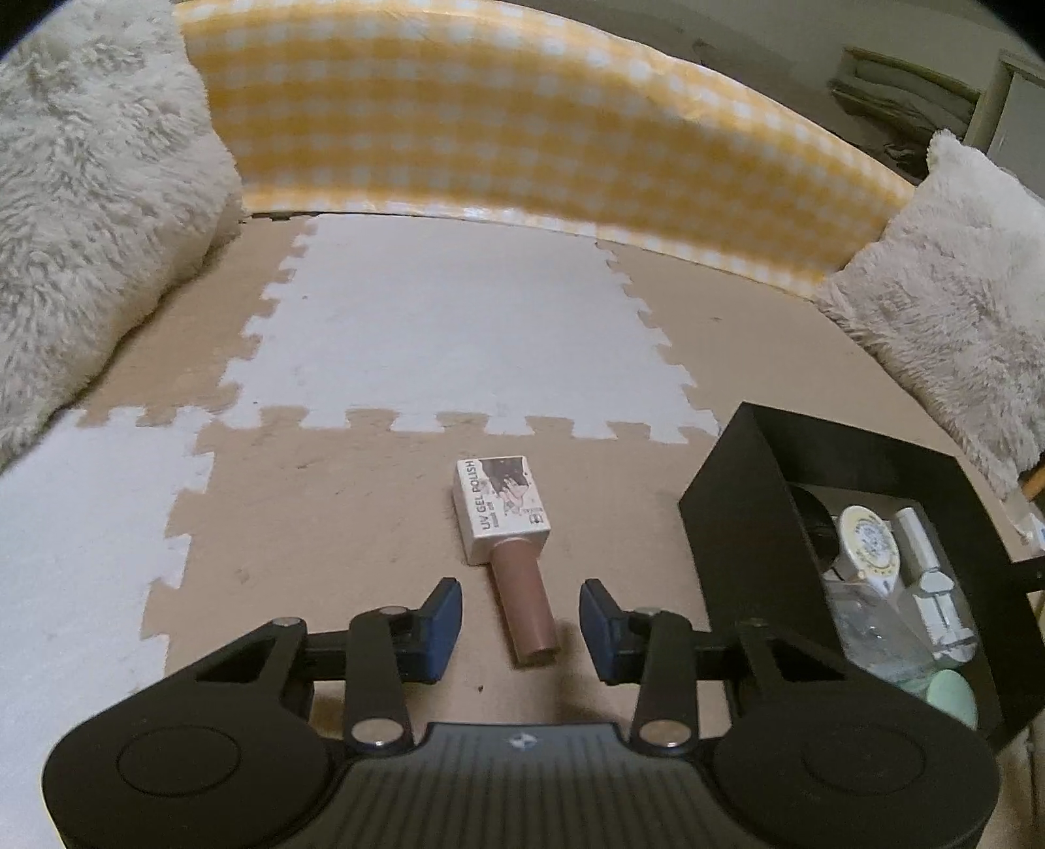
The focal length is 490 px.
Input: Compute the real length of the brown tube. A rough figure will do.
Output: 46 millimetres
